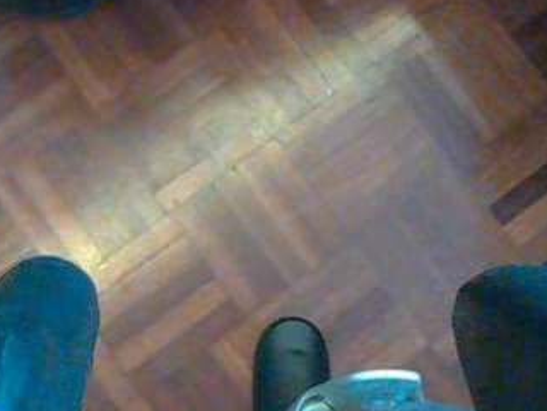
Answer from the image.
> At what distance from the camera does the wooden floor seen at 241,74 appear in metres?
0.679 meters
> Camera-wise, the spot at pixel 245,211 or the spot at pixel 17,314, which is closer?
the spot at pixel 17,314
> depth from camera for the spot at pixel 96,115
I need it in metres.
0.665 meters
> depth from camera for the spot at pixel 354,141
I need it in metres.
0.676 meters
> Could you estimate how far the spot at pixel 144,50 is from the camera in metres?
0.679 meters
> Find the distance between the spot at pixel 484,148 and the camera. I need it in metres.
0.683 meters
